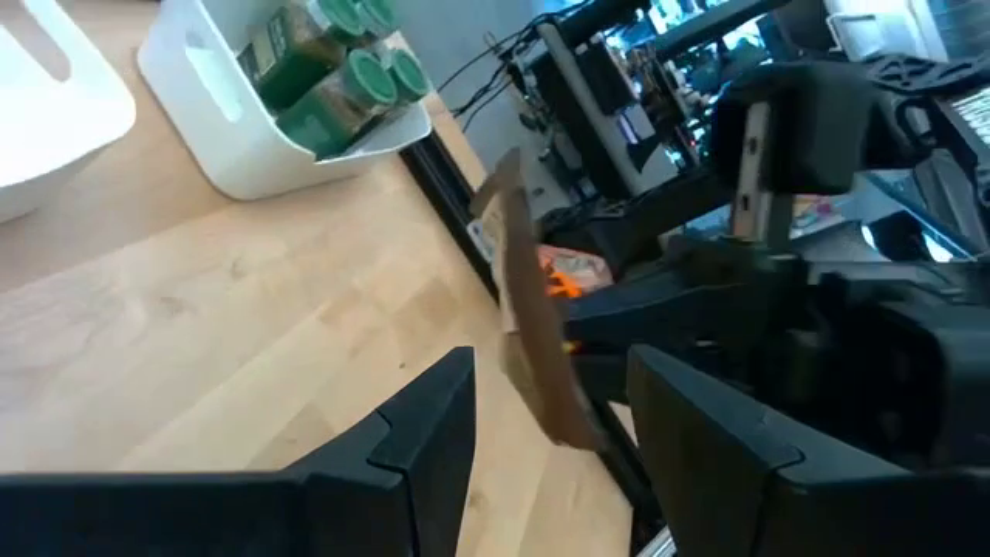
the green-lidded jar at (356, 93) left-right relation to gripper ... left
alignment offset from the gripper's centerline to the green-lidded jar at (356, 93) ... left by 11.1 cm, up by 6.1 cm
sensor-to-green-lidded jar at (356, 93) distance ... 35.1 cm
